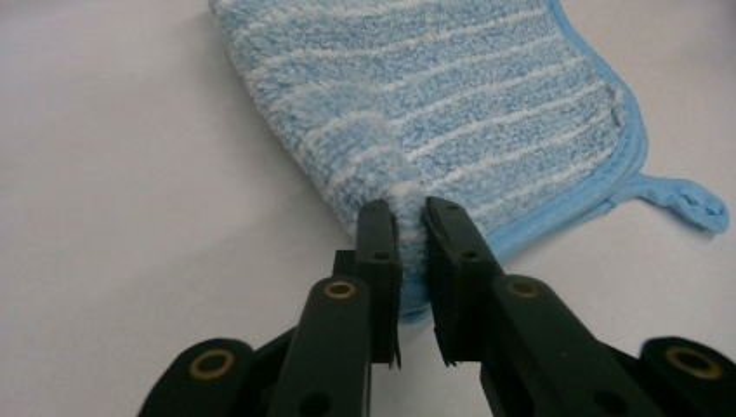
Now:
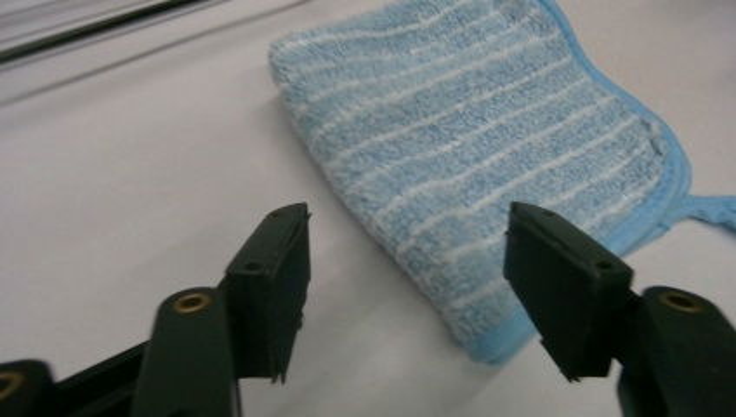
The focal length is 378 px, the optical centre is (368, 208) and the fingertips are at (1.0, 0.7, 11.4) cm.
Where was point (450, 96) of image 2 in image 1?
[402, 29]
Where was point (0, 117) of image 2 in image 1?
out of view
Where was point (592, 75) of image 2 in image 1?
[565, 32]
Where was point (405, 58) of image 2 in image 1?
out of view
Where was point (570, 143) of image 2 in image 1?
[526, 100]
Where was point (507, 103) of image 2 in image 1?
[466, 47]
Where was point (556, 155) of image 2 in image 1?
[508, 111]
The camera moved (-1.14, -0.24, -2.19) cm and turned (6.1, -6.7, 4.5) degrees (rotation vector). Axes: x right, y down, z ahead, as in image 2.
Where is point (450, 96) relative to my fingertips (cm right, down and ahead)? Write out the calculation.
Match in image 1: (402, 29)
Lens distortion: small
With the camera's turn undone = (402, 29) rotated by (-6.1, 6.7, -4.5) degrees = (432, 70)
Parallax in y = 70 - 96 = -26 px
Pixels from centre = 70 - 208 = -138 px
Depth = (focal length * move down - pixels from centre * move ahead) / parallax = (378 * (-0.24) - (-138) * (-2.19)) / (-26) = (-90.72 - 302.22) / (-26) = -392.94 / (-26) = 15.1 cm
Right of the camera = (x - centre x) * depth / focal length = (450 - 368) * 15.1 / 378 = 3.3 cm
Down from the camera = (y - centre y) * depth / focal length = (96 - 208) * 15.1 / 378 = -4.5 cm
From the fingertips = (right, down, depth) - fingertips = (3.3, -4.5, 15.1) - (1.0, 0.7, 11.4) = (2.3, -5.2, 3.7) cm
Between the fingers? no
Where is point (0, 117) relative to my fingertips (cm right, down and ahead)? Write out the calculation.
Match in image 1: out of view, so can't triangulate
Depth by eye ~ 15.7 cm
Right of the camera = (x - centre x) * depth / focal length = (0 - 368) * 15.7 / 378 = -15.3 cm
Down from the camera = (y - centre y) * depth / focal length = (117 - 208) * 15.7 / 378 = -3.8 cm
From the fingertips = (right, down, depth) - fingertips = (-15.3, -3.8, 15.7) - (1.0, 0.7, 11.4) = (-16.3, -4.5, 4.3) cm
Between the fingers? no
